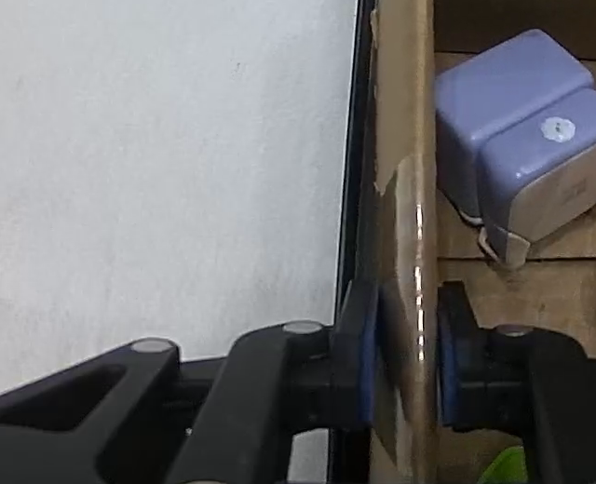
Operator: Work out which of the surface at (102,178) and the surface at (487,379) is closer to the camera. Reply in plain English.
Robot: The surface at (487,379) is nearer.
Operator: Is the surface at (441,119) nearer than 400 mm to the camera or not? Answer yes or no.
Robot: Yes.
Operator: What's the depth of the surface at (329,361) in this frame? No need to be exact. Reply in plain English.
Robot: 106 mm or so.
